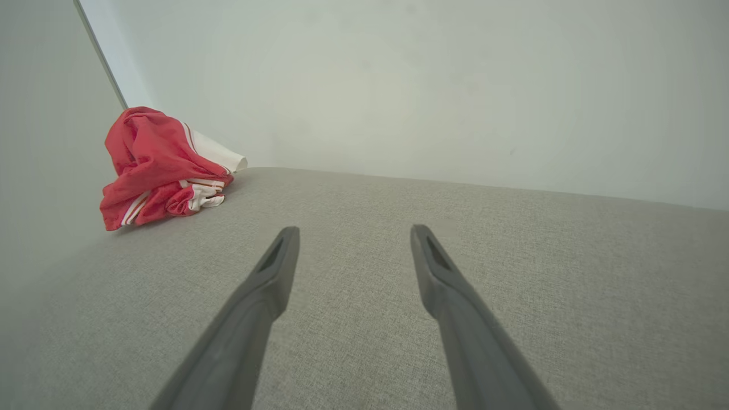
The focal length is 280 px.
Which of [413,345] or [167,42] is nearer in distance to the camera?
[413,345]

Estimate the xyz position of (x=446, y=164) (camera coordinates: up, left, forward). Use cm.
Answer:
(12.3, -16.0, 55.6)

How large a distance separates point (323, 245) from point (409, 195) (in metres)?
0.139

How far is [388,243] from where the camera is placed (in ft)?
0.914

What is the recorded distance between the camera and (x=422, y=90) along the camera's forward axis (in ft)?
1.671

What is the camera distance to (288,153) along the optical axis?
0.744 metres

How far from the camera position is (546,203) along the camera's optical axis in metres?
0.307

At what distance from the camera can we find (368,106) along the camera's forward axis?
0.574 metres

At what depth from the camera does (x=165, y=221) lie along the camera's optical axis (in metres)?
0.414

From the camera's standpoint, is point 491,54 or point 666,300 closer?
point 666,300

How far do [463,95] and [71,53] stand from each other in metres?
1.068

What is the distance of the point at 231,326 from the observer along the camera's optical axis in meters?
0.067

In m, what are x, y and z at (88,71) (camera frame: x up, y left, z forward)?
(0.455, 0.819, 0.776)

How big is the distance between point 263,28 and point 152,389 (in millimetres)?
692

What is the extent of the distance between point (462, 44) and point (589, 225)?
35.1 centimetres

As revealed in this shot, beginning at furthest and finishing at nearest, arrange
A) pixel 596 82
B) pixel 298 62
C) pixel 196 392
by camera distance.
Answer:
pixel 298 62 > pixel 596 82 > pixel 196 392

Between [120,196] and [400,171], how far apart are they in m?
0.485

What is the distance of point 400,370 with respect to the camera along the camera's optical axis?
0.570 feet

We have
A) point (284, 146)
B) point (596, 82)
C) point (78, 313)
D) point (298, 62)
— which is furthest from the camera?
point (284, 146)

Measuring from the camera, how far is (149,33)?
77.9 centimetres

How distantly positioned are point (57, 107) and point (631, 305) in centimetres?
123.4

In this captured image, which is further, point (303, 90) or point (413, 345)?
point (303, 90)

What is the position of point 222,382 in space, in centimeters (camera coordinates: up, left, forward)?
(-3.2, 3.0, 5.6)
